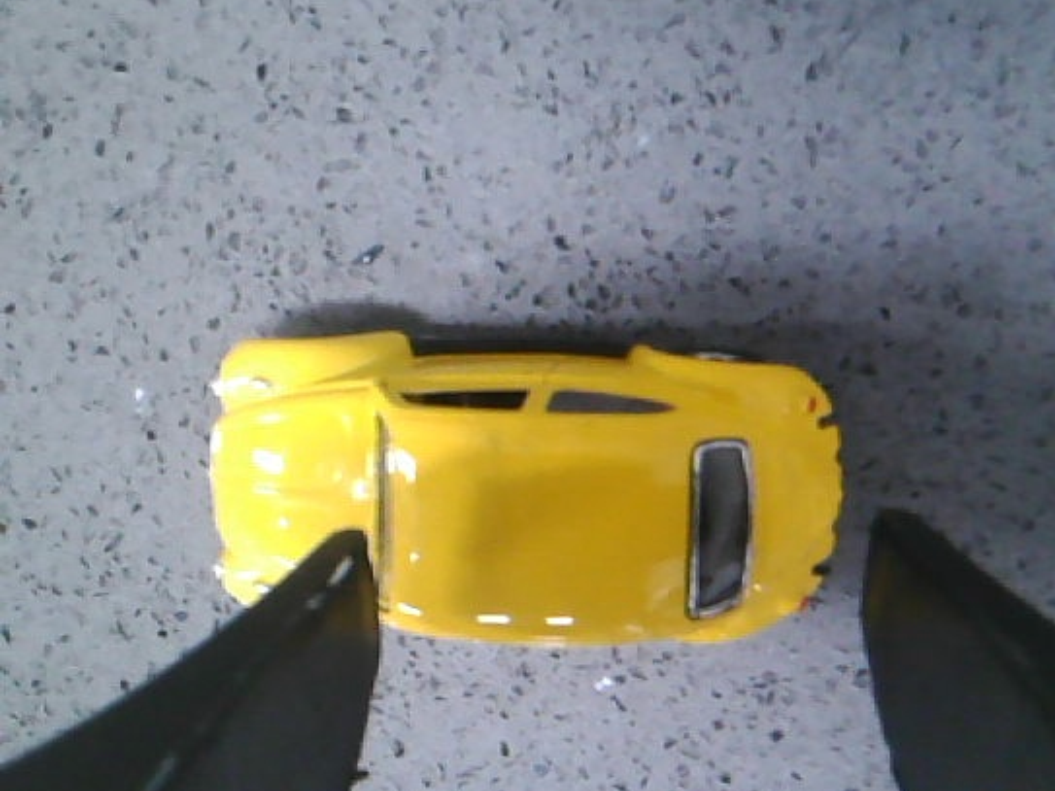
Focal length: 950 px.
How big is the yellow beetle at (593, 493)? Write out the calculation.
Real size ≈ 10.0 cm
Edges: (212, 475), (838, 506)
Size in the image = √((838 − 212)² + (506 − 475)²) = 627 px
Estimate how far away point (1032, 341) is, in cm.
16.4
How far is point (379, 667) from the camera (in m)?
0.11
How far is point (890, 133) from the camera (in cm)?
16.3
